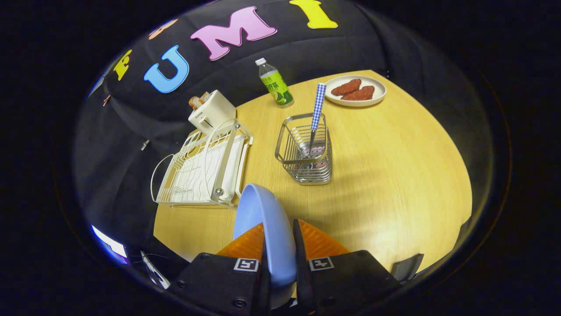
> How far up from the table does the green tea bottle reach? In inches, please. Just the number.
8.0
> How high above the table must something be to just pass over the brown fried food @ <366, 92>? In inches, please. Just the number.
1.0
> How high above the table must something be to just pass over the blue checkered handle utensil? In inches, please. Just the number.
5.7
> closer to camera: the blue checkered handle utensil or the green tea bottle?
blue checkered handle utensil
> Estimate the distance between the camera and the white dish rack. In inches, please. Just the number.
17.1
